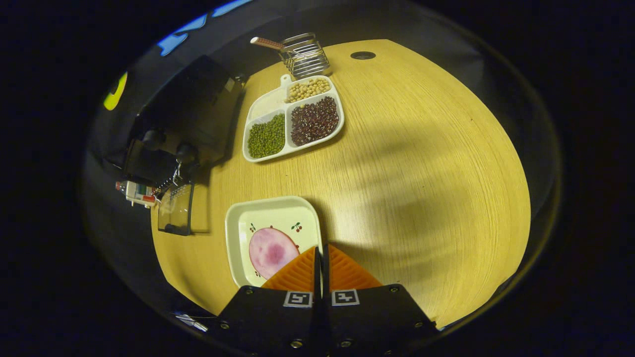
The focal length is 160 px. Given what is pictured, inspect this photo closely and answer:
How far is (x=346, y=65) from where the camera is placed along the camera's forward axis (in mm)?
223

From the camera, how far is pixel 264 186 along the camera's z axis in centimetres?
20.8

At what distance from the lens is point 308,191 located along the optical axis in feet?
0.60

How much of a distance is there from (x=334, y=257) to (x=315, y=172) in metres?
0.11

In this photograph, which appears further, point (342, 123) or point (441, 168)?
point (342, 123)

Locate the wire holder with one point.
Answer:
(303, 53)

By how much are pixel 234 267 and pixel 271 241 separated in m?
0.09

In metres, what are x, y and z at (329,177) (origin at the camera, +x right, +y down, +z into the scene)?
(0.012, -0.006, 0.178)

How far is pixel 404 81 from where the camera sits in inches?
6.84

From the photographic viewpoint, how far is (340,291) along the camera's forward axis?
0.216 ft

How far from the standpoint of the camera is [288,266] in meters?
0.10

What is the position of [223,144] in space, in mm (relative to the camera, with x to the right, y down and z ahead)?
(-164, -74, 233)

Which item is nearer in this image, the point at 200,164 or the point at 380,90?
the point at 380,90

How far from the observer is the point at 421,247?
0.12 meters

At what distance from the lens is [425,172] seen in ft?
0.46

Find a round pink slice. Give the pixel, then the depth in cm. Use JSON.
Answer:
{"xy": [272, 252], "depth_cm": 17.4}

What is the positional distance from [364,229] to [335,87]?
0.24m

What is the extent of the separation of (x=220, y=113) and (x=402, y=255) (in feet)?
1.20

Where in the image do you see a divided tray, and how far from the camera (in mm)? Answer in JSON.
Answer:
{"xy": [292, 124], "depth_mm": 204}

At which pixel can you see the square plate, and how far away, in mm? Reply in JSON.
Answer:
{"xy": [270, 208], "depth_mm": 188}

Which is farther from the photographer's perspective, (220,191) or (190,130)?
(220,191)
